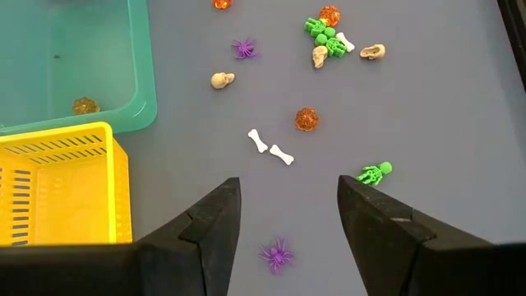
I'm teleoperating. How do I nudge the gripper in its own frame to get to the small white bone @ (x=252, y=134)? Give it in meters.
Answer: 0.020 metres to the left, 0.028 metres down and 0.164 metres forward
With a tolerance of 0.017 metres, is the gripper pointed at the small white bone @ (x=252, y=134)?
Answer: no
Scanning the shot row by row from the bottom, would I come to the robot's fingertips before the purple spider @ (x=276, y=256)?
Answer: no
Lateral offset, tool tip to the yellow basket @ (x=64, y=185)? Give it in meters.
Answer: 0.204 metres to the left
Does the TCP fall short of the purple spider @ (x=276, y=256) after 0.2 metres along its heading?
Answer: no
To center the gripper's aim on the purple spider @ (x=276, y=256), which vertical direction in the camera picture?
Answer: down
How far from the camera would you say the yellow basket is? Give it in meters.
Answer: approximately 0.259 metres
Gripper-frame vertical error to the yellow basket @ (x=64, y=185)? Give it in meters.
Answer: 0.071 metres down
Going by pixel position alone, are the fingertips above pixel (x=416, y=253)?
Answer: yes
